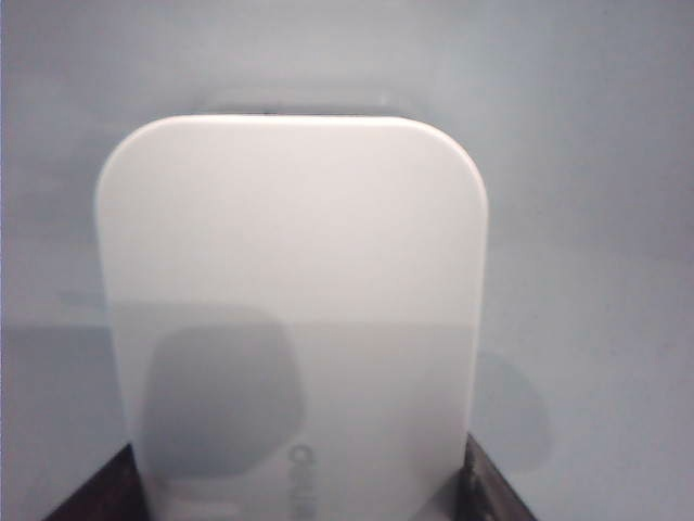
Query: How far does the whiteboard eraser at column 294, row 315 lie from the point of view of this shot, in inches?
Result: approximately 3 inches
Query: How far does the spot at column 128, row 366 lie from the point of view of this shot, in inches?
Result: approximately 3 inches
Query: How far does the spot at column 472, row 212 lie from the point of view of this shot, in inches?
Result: approximately 3 inches
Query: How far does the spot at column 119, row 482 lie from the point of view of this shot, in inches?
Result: approximately 3 inches
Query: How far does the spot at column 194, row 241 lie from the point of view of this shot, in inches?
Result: approximately 3 inches
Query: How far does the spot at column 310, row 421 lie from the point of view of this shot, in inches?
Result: approximately 3 inches
